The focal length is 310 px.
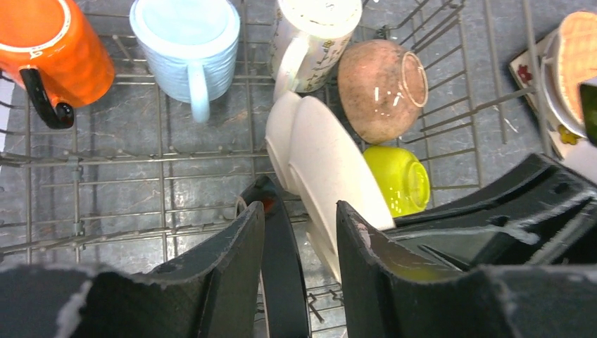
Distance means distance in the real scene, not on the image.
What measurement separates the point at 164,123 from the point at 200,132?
46 millimetres

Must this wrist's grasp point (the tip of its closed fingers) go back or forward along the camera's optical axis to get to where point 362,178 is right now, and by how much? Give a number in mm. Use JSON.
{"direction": "forward", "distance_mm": 49}

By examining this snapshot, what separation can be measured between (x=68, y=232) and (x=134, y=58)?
0.753ft

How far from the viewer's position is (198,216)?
15.66 inches

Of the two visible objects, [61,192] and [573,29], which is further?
[573,29]

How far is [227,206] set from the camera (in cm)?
40.6

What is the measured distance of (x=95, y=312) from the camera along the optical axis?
32mm

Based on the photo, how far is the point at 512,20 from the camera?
22.07 inches

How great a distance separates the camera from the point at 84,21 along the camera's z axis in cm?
27.5

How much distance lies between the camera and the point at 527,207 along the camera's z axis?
0.534ft

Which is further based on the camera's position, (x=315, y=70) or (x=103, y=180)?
(x=103, y=180)

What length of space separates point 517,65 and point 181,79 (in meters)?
0.556

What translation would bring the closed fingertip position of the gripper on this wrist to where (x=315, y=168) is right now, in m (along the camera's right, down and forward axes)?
(0.010, -0.019, 0.066)

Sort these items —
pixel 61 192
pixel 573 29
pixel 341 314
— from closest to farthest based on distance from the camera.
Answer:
pixel 61 192 → pixel 341 314 → pixel 573 29

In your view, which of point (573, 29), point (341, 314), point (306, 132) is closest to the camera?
point (306, 132)

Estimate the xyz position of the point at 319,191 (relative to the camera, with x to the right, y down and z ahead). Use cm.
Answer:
(1.1, 1.5, 21.0)

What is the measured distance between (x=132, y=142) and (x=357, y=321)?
38.3 cm

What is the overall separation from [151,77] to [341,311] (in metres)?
0.416

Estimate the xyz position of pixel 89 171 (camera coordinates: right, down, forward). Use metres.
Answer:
(-0.262, 0.002, 0.370)

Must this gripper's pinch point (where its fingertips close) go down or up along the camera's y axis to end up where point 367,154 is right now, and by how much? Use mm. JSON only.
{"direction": "up", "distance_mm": 37}

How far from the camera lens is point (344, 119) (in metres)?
0.451

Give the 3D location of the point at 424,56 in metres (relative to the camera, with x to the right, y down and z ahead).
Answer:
(0.201, -0.189, 0.505)

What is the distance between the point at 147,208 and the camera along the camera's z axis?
383mm

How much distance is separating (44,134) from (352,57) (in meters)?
0.358

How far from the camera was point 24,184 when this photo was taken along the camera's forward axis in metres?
0.352

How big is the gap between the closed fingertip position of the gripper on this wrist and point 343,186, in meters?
0.060

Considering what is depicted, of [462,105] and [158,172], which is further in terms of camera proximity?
[462,105]
